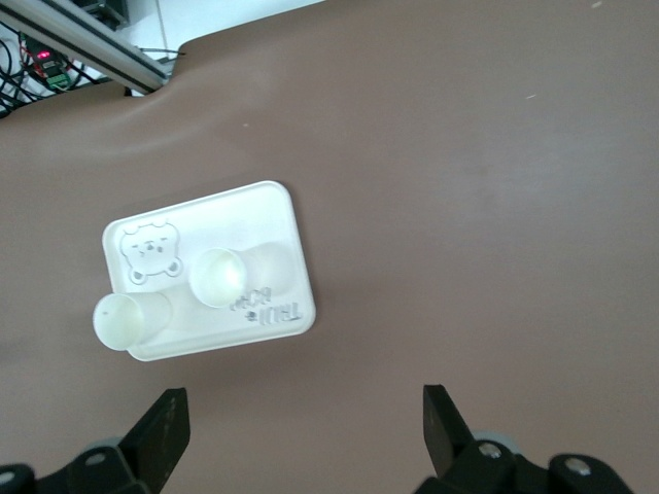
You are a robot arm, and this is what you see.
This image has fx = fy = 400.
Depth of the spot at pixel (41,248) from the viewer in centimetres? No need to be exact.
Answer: 65
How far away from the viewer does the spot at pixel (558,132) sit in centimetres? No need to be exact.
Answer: 49
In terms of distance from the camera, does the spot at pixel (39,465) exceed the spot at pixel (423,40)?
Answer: Yep
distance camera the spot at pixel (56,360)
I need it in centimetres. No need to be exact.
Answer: 65
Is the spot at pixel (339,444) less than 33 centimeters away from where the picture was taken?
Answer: Nope
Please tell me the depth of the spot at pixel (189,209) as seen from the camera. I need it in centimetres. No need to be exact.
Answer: 59
